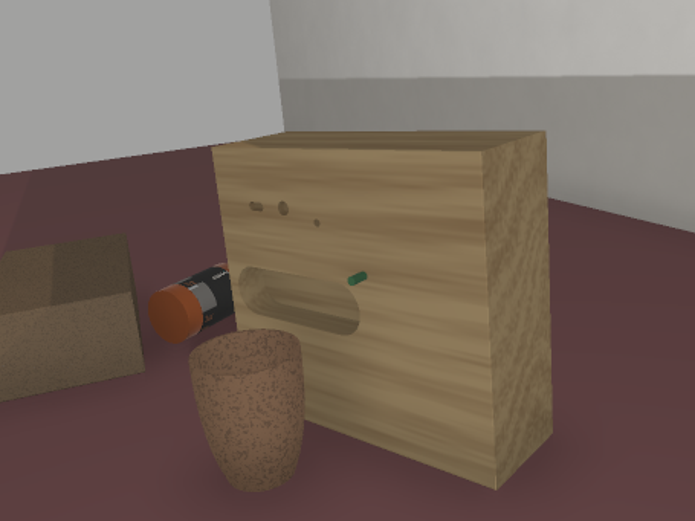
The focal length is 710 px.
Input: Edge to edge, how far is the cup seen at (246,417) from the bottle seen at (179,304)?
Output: ~15.9 cm
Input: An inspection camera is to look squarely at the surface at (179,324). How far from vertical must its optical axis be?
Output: ~90 degrees
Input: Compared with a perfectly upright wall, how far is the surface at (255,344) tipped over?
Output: ~1 degree
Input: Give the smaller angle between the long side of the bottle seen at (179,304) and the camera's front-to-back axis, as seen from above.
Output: ~32 degrees
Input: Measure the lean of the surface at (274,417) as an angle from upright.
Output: ~4 degrees
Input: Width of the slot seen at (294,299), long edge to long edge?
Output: ~2.9 cm
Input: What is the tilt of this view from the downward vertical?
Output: ~73 degrees
